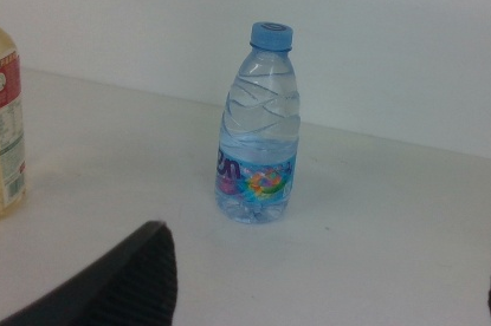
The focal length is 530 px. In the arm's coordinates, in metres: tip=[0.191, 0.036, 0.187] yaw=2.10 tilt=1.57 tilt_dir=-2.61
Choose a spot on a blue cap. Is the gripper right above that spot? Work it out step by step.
Blue cap: at (271, 34)
Spot straight below the gripper: below the image
Gap right in the image ≈ -0.035 m
Gap up in the image ≈ 0.303 m
Image right, in the arm's axes = (cos(yaw), sin(yaw)) = (cos(2.10), sin(2.10)) = (-0.505, 0.863)
Image up, in the arm's axes = (-sin(yaw), cos(yaw)) = (-0.863, -0.505)
Move = gap right × image right + gap up × image up = -0.035 × (-0.505, 0.863) + 0.303 × (-0.863, -0.505) = (-0.244, -0.183) m
Goal = tip + move = (0.191, 0.036) + (-0.244, -0.183) = (-0.053, -0.147) m
Length of the move = √((-0.244)² + (-0.183)²) = 0.305 m
Lined up (within 0.02 m)? 0.305 ≥ 0.02, so no
